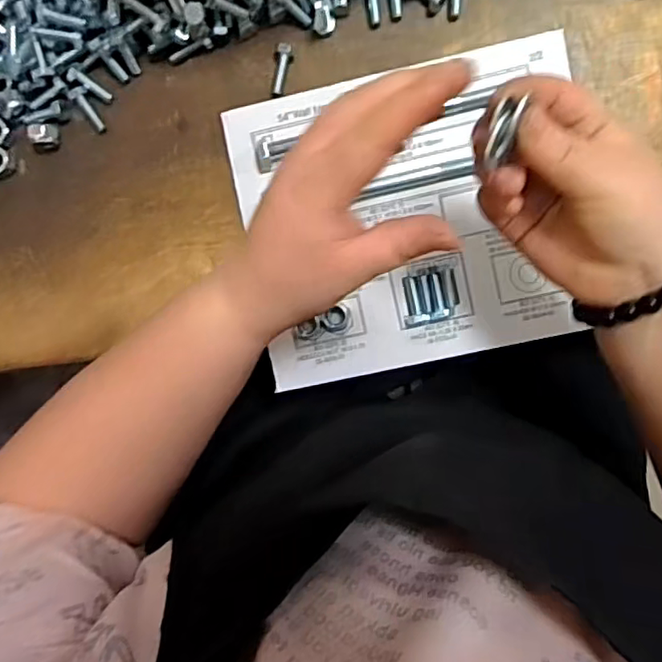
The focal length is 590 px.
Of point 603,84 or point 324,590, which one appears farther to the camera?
point 603,84

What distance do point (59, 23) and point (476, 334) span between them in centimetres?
33.3

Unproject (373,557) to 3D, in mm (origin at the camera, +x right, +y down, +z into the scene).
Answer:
(16, 88, 230)

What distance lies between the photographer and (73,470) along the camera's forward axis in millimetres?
285

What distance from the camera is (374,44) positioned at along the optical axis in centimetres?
38.9

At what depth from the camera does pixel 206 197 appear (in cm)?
40.6

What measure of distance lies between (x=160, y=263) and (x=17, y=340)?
121mm

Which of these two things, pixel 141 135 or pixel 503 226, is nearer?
pixel 503 226

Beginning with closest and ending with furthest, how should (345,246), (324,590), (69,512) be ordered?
(324,590) < (345,246) < (69,512)

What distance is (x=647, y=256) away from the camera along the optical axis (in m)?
0.26

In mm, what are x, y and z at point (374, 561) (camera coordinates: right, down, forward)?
(17, 89, 228)

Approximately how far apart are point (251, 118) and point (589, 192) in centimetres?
23.5

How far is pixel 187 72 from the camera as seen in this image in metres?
0.40

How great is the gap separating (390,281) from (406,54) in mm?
149

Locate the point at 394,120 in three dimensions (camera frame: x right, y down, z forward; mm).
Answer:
(23, -77, 217)

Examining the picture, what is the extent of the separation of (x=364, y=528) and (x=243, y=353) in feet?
0.32

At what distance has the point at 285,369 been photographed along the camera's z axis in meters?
0.40

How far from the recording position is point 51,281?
0.42 metres

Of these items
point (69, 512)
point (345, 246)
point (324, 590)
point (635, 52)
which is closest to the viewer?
point (324, 590)

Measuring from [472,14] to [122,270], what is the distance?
0.29 metres

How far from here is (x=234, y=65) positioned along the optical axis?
1.293ft

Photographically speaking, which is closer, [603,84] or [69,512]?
[69,512]

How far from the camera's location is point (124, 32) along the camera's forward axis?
0.38m
